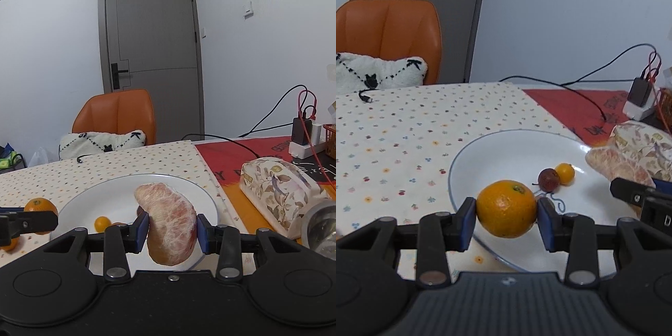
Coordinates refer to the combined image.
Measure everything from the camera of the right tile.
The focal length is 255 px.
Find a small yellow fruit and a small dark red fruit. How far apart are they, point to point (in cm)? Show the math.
Small yellow fruit: pixel (566, 173), depth ≈ 28.2 cm
Small dark red fruit: pixel (548, 180), depth ≈ 26.8 cm
Offset across the image ≈ 2.4 cm
Depth offset = 28.2 - 26.8 = 1.4 cm
Straight-line distance = sqrt(offset across the image^2 + depth offset^2) = sqrt(2.4^2 + 1.4^2) = 2.8 cm
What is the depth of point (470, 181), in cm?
24.5
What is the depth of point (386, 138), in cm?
31.2
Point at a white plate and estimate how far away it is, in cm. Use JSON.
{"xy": [476, 154], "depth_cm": 26.9}
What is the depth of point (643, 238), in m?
0.083
